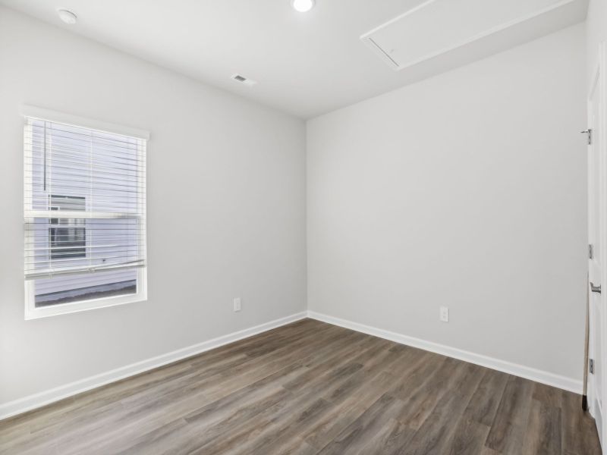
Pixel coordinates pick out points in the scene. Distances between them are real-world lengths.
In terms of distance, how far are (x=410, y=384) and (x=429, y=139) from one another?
2250 millimetres

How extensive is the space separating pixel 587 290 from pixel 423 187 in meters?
1.48

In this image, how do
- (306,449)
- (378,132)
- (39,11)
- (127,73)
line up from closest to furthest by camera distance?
(306,449), (39,11), (127,73), (378,132)

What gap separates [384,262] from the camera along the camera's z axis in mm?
3377

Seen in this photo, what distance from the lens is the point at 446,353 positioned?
2.90 metres

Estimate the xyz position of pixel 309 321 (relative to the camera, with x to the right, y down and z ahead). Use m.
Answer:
(0.09, 1.24, 4.01)

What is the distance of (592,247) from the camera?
1941mm

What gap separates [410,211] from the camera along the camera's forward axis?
3162 mm

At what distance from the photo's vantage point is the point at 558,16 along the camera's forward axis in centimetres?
214

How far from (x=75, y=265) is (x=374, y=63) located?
9.85 ft

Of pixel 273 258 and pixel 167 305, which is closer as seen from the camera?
pixel 167 305

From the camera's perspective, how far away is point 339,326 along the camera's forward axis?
12.4ft

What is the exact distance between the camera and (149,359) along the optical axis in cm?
267

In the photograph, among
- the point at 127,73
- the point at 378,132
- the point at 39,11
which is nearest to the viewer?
the point at 39,11

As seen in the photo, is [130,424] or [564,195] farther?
[564,195]

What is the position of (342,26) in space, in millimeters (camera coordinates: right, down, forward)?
(291, -1494, 2250)

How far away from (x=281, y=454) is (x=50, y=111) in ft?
9.01

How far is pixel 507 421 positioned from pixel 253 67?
337cm

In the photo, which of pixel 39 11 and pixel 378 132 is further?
pixel 378 132

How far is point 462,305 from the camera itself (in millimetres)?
2807

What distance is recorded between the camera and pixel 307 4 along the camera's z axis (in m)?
2.01

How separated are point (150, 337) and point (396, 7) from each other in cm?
323

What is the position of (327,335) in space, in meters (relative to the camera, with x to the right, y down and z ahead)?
(0.27, 1.24, 3.47)
